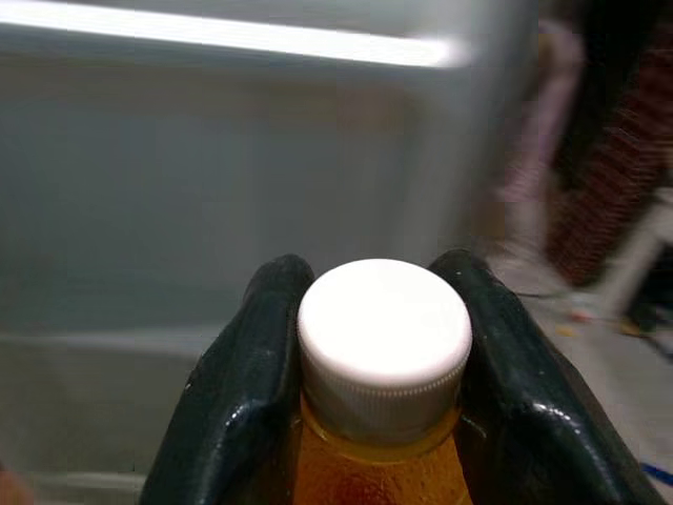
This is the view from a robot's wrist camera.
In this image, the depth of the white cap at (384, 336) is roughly 6.4 centimeters.
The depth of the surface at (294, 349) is 6.6 centimeters.
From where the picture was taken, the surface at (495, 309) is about 6.8 centimeters away.
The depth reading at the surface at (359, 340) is 6.3 centimeters.
